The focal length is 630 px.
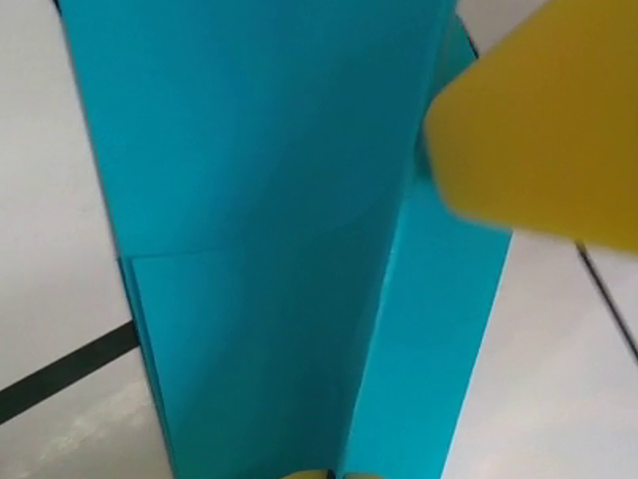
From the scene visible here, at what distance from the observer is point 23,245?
0.298 ft

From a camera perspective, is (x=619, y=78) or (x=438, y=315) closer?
(x=619, y=78)

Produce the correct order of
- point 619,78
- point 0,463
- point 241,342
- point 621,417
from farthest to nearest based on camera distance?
point 621,417, point 241,342, point 0,463, point 619,78

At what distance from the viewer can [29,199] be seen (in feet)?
0.31

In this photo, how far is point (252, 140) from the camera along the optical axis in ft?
0.38

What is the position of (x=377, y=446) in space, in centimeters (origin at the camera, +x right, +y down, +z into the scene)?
(1.0, 3.7, 11.0)

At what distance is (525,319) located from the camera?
0.15m

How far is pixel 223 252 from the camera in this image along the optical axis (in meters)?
0.10

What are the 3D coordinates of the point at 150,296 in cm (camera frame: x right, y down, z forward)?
(-2.6, 0.9, 9.7)

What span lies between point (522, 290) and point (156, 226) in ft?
0.30

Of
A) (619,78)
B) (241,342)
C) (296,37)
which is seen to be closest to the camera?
(619,78)

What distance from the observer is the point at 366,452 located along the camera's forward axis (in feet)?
0.35

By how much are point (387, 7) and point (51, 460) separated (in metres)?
0.12

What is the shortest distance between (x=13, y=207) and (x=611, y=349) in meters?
0.14

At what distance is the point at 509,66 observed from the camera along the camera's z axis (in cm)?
6.8

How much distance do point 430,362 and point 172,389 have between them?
53mm

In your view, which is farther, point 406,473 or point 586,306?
point 586,306

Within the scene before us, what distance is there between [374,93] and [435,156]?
0.06m

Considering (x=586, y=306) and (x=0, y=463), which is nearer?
(x=0, y=463)

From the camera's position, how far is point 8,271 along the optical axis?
8.9 centimetres

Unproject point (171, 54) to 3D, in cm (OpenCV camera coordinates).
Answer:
(-2.6, -3.2, 11.2)

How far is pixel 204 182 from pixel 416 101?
5.5 cm

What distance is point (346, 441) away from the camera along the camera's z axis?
0.10m
